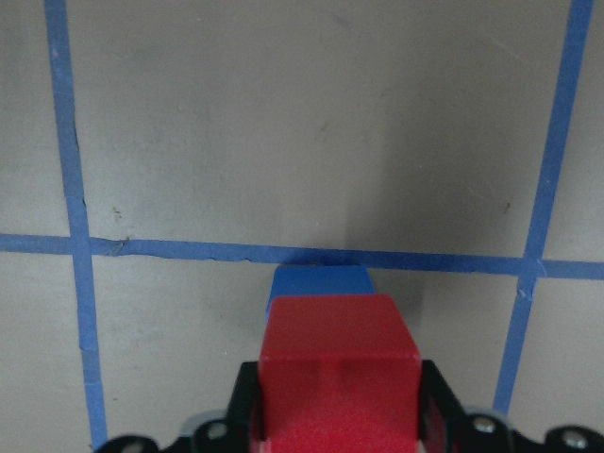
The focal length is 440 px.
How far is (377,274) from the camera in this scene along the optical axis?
233 millimetres

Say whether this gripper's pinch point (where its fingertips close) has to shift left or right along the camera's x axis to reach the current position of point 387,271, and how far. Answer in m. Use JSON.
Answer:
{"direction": "right", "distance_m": 0.033}

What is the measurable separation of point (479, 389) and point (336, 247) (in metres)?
0.121

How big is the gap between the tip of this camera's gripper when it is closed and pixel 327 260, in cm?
8.1

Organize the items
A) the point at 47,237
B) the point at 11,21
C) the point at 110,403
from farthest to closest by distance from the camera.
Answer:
the point at 110,403 > the point at 47,237 > the point at 11,21

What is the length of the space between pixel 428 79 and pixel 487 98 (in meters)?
0.030

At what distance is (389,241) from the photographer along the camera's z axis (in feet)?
0.749

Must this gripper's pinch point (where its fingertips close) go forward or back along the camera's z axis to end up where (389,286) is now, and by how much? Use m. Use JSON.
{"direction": "forward", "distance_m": 0.075}

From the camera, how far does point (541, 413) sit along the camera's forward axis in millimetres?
258

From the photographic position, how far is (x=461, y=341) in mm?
245

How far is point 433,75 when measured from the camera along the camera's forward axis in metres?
0.205

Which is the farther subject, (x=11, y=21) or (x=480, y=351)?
(x=480, y=351)

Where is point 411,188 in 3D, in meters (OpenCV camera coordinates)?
(0.054, -0.019, 0.220)

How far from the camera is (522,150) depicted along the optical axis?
0.704ft

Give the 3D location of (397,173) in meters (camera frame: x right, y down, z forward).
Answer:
(0.047, -0.027, 0.218)

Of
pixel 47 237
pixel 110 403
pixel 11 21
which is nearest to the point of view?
pixel 11 21

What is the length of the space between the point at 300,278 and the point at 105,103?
0.126 metres

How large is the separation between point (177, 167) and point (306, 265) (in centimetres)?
8.2

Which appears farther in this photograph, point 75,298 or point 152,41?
point 75,298

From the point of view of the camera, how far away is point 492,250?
0.753 feet

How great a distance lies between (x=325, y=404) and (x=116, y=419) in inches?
7.12

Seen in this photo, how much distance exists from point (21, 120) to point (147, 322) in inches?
4.74

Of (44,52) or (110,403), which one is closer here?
(44,52)

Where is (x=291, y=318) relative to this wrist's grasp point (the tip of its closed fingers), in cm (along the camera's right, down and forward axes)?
(-1.6, -2.4, 0.2)

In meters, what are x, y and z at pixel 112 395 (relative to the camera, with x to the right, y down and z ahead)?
(-0.112, 0.099, 0.257)

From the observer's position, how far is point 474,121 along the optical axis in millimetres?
211

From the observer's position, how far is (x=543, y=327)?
0.794 ft
